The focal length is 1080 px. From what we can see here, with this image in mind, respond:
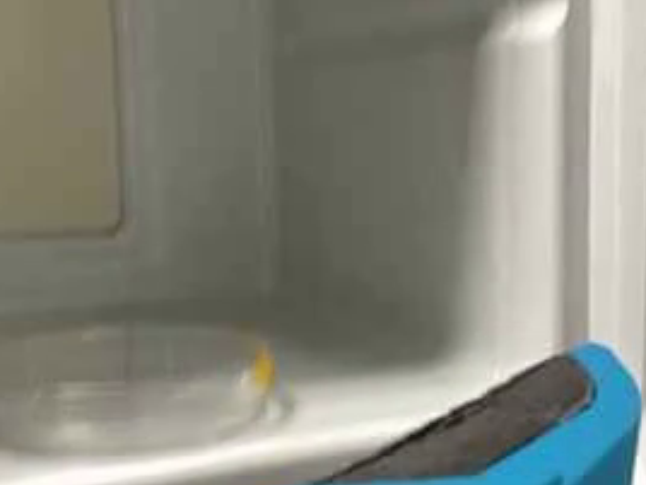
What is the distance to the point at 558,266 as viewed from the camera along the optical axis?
0.342m

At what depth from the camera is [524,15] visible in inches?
13.96

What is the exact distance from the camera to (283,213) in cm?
58.1

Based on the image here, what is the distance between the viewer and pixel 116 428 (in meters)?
0.313

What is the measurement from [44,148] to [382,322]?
0.642ft

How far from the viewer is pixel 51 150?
55.3 cm

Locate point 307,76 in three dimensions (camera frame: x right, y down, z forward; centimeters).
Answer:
(-0.8, -8.2, 53.9)

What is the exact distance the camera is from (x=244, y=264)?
1.909ft

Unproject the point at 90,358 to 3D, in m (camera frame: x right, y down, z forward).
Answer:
(-0.077, 0.039, 0.375)

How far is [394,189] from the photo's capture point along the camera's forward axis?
0.458 meters

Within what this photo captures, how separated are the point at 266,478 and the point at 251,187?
0.286m

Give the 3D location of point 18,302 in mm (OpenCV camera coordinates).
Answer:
(-148, 29, 554)

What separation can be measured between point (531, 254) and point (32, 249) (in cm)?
28.9

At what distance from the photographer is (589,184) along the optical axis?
1.059 feet

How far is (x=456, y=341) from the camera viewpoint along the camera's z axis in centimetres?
41.0
